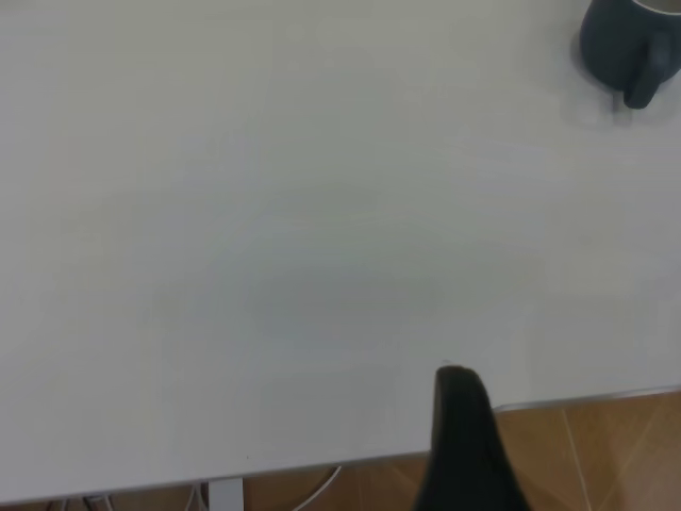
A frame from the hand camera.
Pixel 479,187 sits 53.8 cm from the camera.
From the viewpoint of this photo, pixel 582,161 is 54.7 cm away.
Pixel 263,152 lies at roughly 55.5 cm from the camera.
The z-distance from the camera to pixel 445,43 is 60.0 cm.
Pixel 370,190 is at a depth of 53.8 cm.
